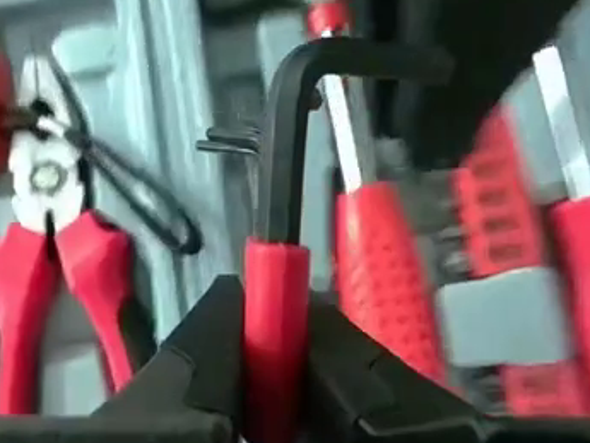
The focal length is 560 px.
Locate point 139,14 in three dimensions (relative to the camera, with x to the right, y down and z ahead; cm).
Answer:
(-4.8, -6.4, 16.5)

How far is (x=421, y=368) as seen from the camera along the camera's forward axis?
155 mm

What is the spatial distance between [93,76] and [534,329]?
147 millimetres

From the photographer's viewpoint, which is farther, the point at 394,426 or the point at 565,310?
the point at 565,310

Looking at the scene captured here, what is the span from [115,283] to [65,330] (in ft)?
0.081

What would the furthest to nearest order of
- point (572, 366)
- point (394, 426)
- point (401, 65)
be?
point (572, 366), point (401, 65), point (394, 426)

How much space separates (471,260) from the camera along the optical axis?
0.165 metres

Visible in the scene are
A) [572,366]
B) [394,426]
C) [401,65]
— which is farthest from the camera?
[572,366]

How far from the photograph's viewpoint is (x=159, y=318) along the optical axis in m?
0.156

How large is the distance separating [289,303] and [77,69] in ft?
0.416

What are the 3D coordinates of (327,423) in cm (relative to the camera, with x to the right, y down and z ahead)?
(0.4, 2.4, 6.7)

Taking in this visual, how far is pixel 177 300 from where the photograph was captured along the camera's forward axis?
0.155 meters

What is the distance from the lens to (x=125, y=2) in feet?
0.547

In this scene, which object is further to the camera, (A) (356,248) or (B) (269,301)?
(A) (356,248)

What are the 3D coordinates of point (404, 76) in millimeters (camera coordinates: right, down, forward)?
(18, -24, 97)

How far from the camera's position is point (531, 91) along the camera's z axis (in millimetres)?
172

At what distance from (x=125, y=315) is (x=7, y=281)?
3.8 centimetres

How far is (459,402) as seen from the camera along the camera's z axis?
2.60 inches

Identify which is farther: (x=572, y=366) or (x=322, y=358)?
(x=572, y=366)

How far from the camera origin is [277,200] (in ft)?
0.251

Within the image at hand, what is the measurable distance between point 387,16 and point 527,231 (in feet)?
0.260

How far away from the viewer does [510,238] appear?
0.541ft

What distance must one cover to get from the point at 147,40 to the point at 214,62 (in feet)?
0.072
